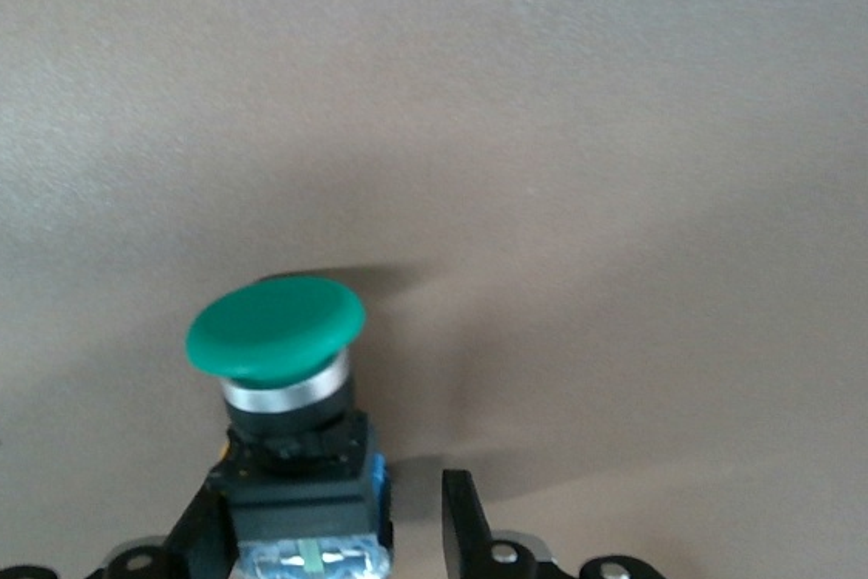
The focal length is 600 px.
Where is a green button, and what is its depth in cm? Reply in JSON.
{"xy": [275, 331], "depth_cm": 12.3}
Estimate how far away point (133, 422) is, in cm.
16.0
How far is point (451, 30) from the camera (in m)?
0.128
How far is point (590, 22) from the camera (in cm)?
12.6
